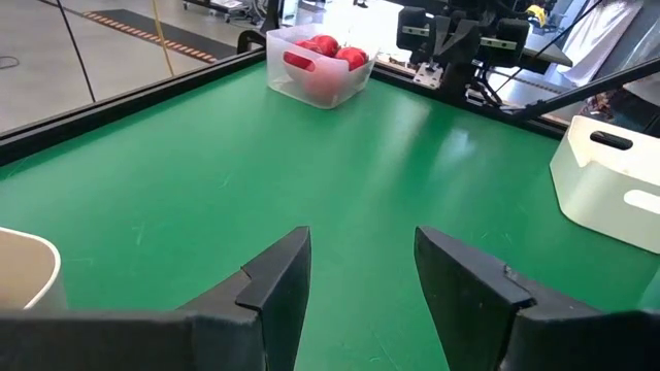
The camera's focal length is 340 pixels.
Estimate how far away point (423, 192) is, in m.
0.401
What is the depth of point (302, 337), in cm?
22.9
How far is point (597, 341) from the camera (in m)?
0.041
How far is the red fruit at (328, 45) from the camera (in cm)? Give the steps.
Real size: about 4.7 cm
Endpoints: (317, 35), (336, 53)
Size in pixels = sqrt((336 - 317)^2 + (53 - 35)^2) = 26 px
Distance = focal length * real size / size in pixels = 340 * 4.7 / 26 = 61.5 cm
